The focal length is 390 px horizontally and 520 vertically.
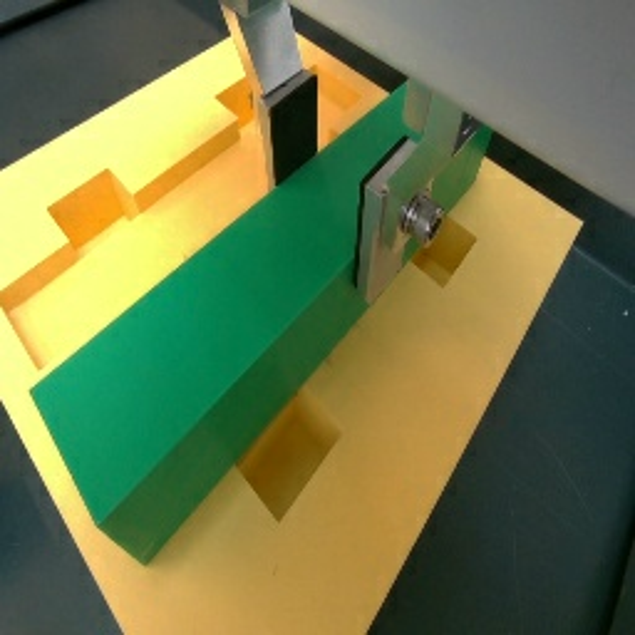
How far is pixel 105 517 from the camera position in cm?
8.8

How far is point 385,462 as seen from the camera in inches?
5.36

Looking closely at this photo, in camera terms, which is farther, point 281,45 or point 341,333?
point 341,333

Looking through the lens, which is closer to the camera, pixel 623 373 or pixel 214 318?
pixel 214 318

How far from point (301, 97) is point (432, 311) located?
85 millimetres

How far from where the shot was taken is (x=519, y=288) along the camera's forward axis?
0.174 meters

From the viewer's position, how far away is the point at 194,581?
0.385 feet

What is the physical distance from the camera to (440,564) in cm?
17.3

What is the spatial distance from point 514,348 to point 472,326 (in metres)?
0.018

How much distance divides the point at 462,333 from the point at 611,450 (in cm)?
11.2

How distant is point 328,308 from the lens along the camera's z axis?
0.129 metres

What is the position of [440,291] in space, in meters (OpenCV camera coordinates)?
(0.058, -0.009, 0.172)

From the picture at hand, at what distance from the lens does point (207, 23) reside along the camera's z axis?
0.381 metres

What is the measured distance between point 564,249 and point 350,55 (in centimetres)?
22.6

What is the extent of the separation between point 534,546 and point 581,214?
0.557 ft

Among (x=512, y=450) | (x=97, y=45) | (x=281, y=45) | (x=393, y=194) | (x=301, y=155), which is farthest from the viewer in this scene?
(x=97, y=45)

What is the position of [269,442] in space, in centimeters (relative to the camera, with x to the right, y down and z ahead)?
(-1.7, 3.9, 15.9)

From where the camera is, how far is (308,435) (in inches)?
6.40

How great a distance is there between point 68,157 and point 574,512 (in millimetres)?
289

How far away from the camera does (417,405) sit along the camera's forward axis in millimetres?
147

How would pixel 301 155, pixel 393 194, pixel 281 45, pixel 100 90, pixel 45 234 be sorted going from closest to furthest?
pixel 393 194
pixel 281 45
pixel 301 155
pixel 45 234
pixel 100 90

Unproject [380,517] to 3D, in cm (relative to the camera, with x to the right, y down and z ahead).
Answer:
(2.3, 5.0, 12.8)
